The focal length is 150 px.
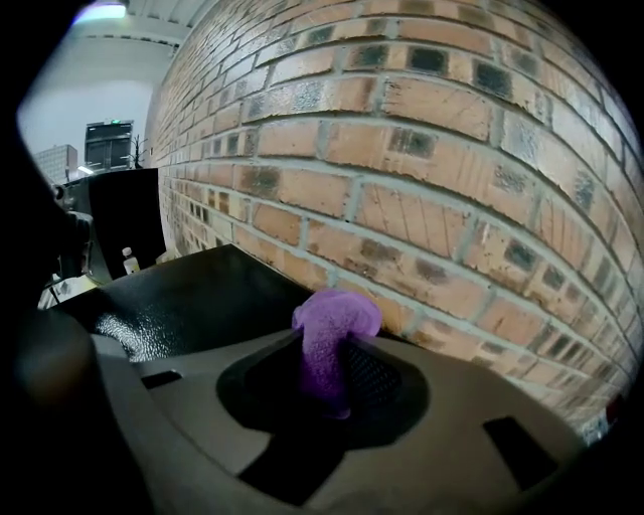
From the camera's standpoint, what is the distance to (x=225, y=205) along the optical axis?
0.293 meters

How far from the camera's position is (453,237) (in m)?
0.122

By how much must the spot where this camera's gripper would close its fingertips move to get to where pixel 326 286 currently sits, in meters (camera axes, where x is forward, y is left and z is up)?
(0.110, -0.012, 0.005)

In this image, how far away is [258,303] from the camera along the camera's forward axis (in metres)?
0.175

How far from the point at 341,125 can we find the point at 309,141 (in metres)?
0.045

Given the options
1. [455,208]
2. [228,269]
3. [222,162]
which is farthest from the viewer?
[222,162]

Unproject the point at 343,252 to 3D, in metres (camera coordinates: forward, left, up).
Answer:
(0.188, -0.025, 0.001)

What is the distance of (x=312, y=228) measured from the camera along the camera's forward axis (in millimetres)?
200

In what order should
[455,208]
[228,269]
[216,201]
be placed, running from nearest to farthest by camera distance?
[455,208] → [228,269] → [216,201]

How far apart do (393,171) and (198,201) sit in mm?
514

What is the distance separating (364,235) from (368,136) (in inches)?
4.30

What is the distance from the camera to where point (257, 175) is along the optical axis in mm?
222

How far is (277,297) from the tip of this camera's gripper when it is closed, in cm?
10.1

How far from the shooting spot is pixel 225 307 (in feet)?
0.509

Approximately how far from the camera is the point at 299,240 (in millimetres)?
217

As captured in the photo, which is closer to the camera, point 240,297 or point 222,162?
point 240,297

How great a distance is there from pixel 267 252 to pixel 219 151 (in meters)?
0.258

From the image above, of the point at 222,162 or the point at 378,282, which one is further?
the point at 222,162

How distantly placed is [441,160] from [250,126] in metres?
0.287

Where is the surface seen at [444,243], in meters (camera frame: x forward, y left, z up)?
(0.128, -0.121, 0.010)

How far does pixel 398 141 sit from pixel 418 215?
0.077m

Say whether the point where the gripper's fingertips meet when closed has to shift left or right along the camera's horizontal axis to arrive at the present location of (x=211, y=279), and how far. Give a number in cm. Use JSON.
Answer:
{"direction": "left", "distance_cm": 15.1}

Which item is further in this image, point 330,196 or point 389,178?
point 330,196

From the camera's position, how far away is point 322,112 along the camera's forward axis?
0.144 m

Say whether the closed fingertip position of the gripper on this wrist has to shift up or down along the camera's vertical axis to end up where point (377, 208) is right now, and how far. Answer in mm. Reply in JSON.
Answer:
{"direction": "up", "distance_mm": 101}

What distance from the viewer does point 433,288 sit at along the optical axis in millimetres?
145

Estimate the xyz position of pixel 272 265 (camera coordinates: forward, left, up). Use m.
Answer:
(0.263, 0.092, -0.021)
